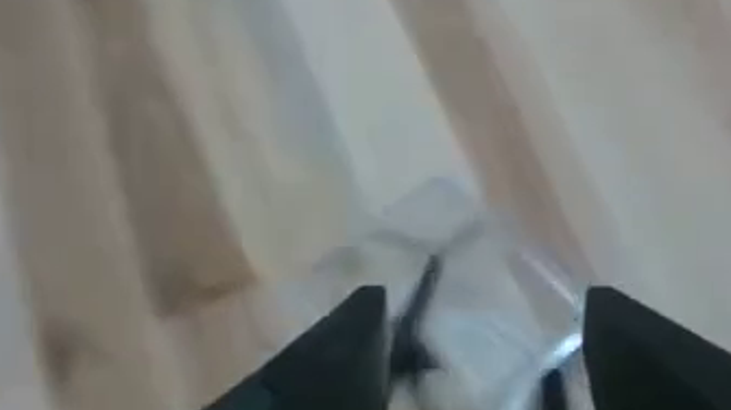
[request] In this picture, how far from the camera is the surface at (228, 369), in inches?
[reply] 10.0 in
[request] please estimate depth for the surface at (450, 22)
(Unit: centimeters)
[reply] 28.7 cm
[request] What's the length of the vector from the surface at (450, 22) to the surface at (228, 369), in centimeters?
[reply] 16.0 cm
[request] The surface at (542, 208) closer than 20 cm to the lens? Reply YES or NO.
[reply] NO
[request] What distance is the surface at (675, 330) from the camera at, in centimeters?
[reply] 8.5 cm
